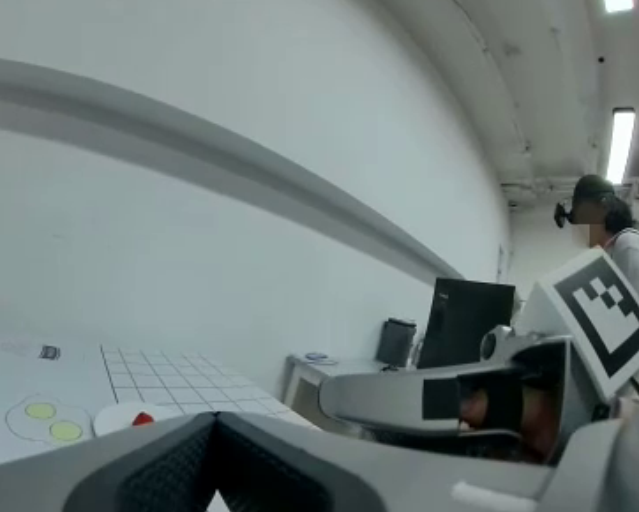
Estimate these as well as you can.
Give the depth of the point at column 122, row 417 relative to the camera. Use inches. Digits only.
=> 10.9
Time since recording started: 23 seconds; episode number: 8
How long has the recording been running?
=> 23 seconds
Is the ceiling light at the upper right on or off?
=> On
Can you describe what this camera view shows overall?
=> The view looks past dark gripper fingers in a white-walled room, with a white surface at the lower left that has a grid and a drawing with yellow-green circles. On the right are a gray device with a black-and-white square marker, a black monitor, and a person wearing a dark cap. Long lights shine from the ceiling.
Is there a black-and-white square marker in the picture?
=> Yes, there is one on a white panel on the right side.
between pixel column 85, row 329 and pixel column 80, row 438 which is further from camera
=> pixel column 85, row 329
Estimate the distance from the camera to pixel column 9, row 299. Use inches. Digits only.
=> 14.7
